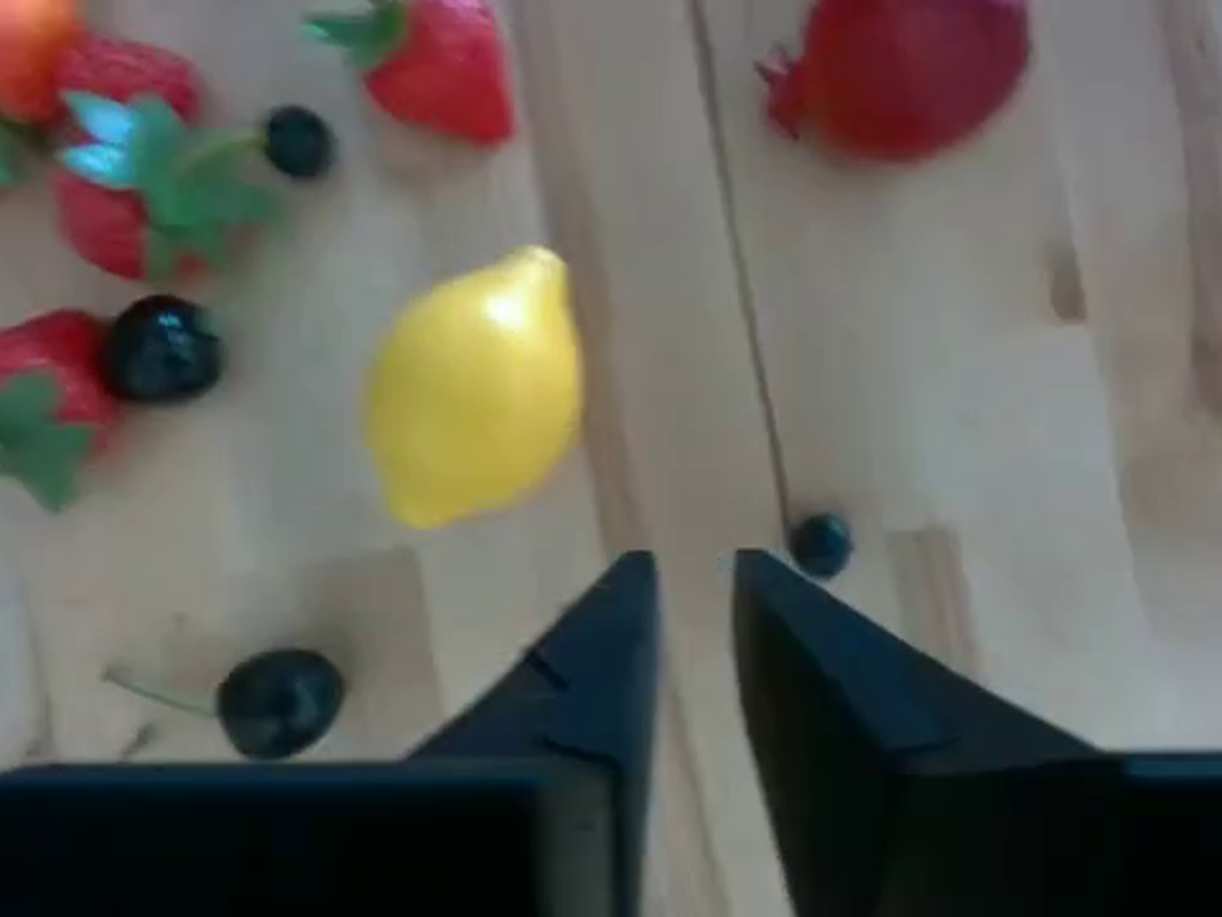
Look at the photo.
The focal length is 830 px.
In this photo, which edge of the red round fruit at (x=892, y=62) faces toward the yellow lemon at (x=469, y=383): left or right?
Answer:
left
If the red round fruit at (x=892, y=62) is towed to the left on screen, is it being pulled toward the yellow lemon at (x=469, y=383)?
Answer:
yes
